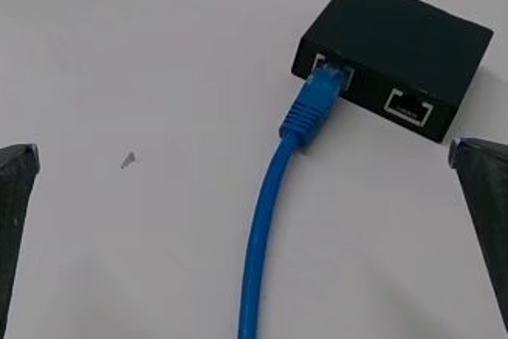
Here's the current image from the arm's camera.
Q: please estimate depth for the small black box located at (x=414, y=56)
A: roughly 19.4 cm
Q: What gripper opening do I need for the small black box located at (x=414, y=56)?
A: roughly 5.1 cm
